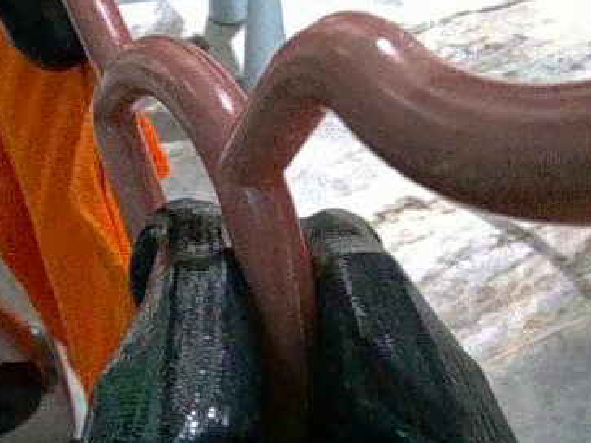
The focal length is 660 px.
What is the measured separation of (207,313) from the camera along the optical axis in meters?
0.064

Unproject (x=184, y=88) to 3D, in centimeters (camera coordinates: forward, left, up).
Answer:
(7.7, 1.3, 1.6)

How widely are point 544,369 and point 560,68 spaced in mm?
547

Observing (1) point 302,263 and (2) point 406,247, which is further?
(2) point 406,247

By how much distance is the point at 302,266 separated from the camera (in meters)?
0.070

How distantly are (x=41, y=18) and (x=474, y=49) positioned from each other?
1.097 m

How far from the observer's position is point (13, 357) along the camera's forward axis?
16.80 inches

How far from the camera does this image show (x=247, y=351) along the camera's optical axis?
0.208 feet

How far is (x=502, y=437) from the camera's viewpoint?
6.2 cm

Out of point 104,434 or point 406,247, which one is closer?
point 104,434

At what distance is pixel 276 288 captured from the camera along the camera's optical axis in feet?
0.226

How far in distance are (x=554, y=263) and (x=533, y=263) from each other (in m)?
0.029

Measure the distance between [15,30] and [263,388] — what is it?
113mm

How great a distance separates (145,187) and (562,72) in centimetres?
115.0

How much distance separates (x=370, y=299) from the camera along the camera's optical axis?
0.219 feet

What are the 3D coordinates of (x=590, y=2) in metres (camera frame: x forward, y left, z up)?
(1.238, -0.536, 0.401)

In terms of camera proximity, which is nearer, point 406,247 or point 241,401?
point 241,401

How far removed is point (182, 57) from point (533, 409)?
0.818m

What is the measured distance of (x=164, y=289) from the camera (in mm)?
66

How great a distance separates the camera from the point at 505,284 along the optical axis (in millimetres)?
898

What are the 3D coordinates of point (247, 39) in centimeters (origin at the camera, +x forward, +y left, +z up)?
(98.0, 7.3, 27.2)
